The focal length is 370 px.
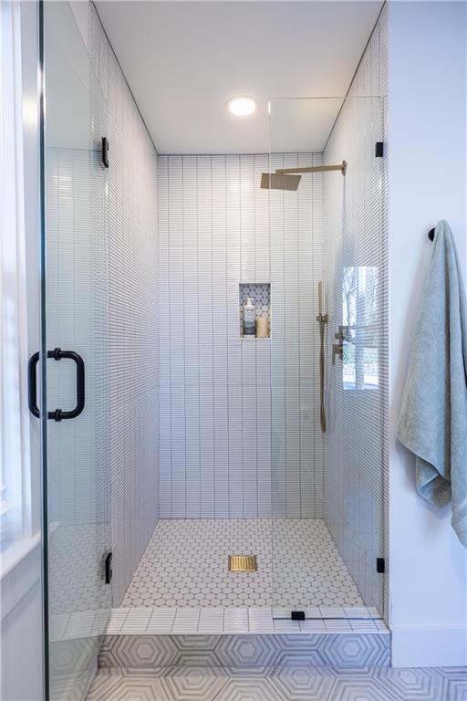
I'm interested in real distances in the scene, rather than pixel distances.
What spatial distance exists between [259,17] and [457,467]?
5.85ft

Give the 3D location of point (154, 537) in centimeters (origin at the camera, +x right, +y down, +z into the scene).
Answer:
(-48, 113, 223)

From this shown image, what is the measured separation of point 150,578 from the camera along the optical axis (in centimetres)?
179

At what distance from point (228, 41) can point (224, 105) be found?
42 cm

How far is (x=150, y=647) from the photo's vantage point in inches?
53.3

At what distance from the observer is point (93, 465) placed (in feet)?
4.17

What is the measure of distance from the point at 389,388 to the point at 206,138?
184 cm

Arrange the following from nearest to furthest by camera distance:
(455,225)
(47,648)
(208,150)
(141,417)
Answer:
(47,648) → (455,225) → (141,417) → (208,150)

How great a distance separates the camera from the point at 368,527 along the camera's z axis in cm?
152

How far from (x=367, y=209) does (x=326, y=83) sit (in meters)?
0.75

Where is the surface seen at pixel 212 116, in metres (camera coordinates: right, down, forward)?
(-0.11, -1.28, 2.01)

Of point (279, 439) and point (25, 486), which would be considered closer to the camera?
point (25, 486)

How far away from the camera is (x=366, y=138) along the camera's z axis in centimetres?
152

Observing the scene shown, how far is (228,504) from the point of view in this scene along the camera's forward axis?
8.14 feet

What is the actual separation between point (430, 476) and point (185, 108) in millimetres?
2066

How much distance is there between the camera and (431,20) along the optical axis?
1.32 m

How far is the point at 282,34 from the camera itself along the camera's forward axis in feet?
4.79

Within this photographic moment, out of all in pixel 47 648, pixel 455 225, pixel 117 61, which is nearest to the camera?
pixel 47 648

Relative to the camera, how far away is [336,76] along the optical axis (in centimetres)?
173

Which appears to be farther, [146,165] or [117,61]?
[146,165]

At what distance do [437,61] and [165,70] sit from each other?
1120mm

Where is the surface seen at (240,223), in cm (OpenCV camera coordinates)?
(5, -86, 248)

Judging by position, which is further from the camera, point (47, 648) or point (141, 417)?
point (141, 417)
